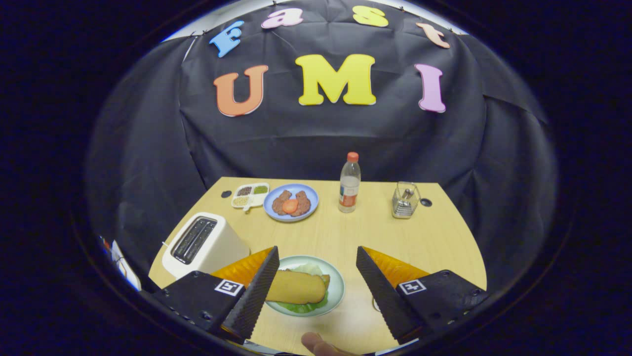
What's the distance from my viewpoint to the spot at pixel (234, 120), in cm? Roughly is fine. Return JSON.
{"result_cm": 68}

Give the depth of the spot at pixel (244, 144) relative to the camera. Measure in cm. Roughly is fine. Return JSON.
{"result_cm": 76}

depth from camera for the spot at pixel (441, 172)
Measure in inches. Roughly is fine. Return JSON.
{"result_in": 30}

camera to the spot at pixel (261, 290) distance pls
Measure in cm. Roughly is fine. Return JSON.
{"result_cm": 8}

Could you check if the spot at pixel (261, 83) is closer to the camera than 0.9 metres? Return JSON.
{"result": true}

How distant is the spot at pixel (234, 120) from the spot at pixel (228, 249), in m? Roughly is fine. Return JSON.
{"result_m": 0.71}

